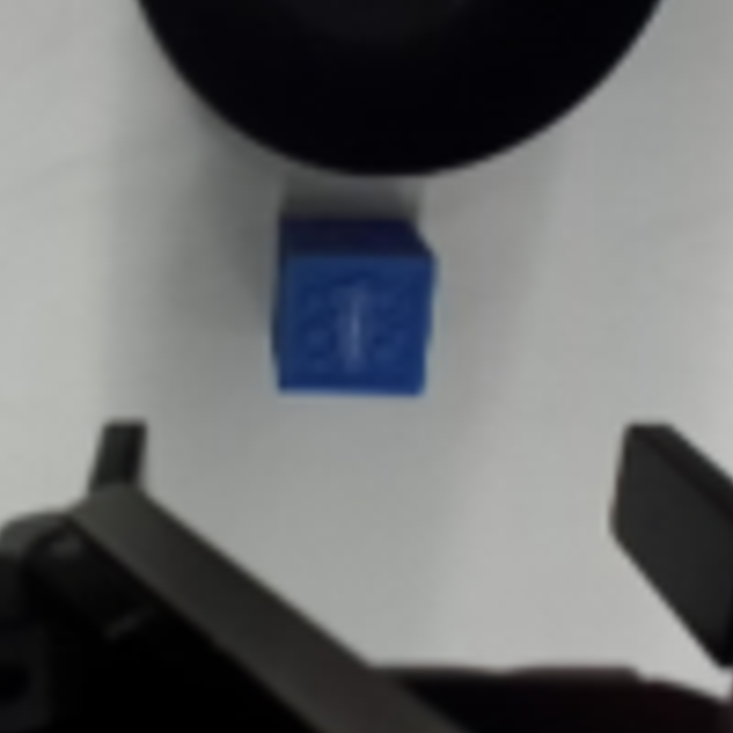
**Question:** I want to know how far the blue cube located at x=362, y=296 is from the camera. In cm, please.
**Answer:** approx. 32.9 cm

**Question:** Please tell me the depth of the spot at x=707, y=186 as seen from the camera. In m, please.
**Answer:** approx. 0.382 m

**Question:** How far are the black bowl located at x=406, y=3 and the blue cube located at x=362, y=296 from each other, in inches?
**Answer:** approx. 4.4 in

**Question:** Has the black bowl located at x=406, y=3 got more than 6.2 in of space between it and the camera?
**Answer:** yep

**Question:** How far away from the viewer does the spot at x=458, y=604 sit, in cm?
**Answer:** approx. 44.9 cm

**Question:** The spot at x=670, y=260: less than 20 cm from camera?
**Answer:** nope

